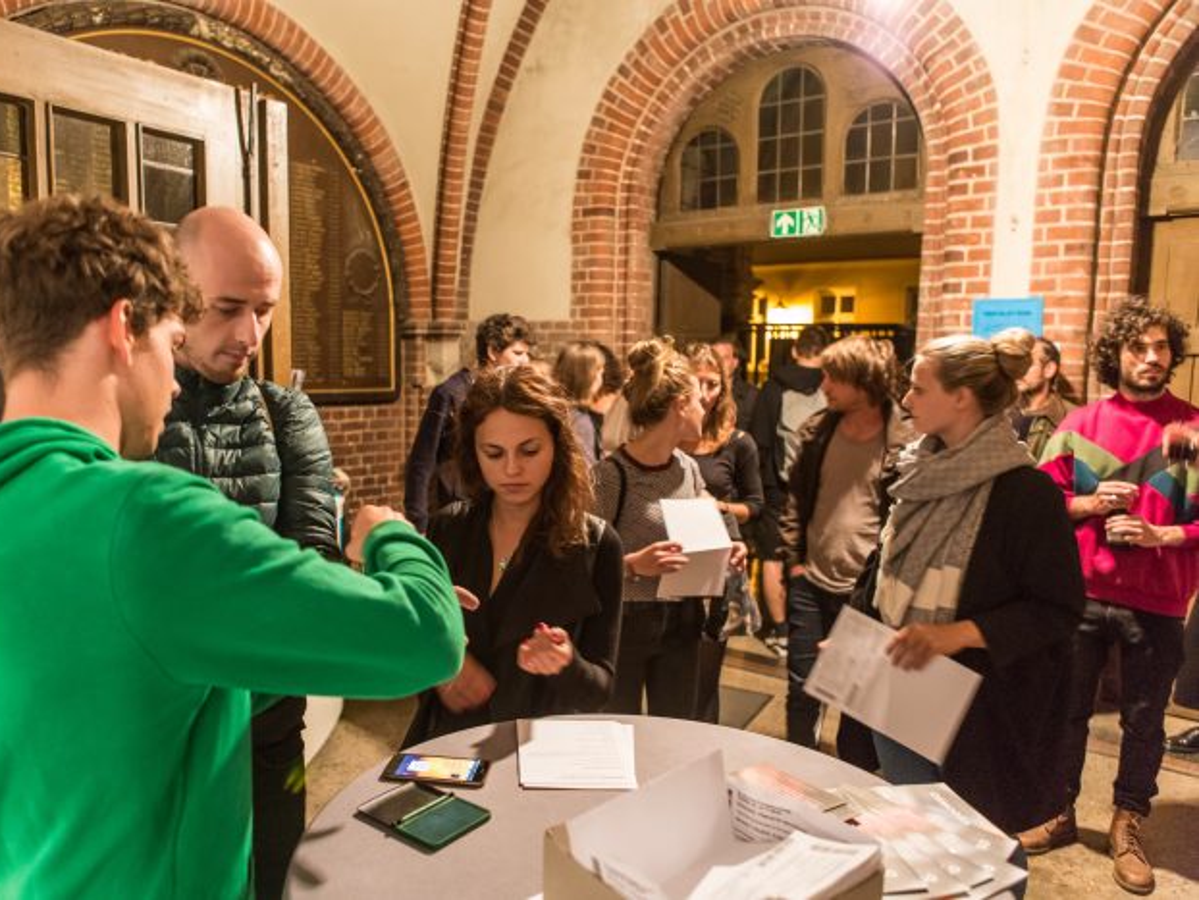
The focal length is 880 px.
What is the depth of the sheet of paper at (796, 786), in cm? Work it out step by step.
Opposite edges: (739, 770), (846, 806)
Physical size ≈ 19.2 cm
Size in the image = √((846 - 739)² + (806 - 770)²) = 113 px
Distance = focal length · physical size / size in the image = 880 · 19.2 / 113 = 149.5 cm
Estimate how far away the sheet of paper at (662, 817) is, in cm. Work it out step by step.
Opposite edges: (572, 857), (726, 782)
Physical size ≈ 20.3 cm
Size in the image = √((726 - 572)² + (857 - 782)²) = 171 px
Distance = focal length · physical size / size in the image = 880 · 20.3 / 171 = 104.5 cm
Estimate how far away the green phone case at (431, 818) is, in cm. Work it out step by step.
Opposite edges: (356, 812), (490, 818)
Physical size ≈ 22.2 cm
Size in the image = √((490 - 356)² + (818 - 812)²) = 134 px
Distance = focal length · physical size / size in the image = 880 · 22.2 / 134 = 145.8 cm
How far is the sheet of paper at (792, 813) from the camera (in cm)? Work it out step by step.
Opposite edges: (736, 837), (869, 838)
Physical size ≈ 16.6 cm
Size in the image = √((869 - 736)² + (838 - 837)²) = 133 px
Distance = focal length · physical size / size in the image = 880 · 16.6 / 133 = 109.8 cm
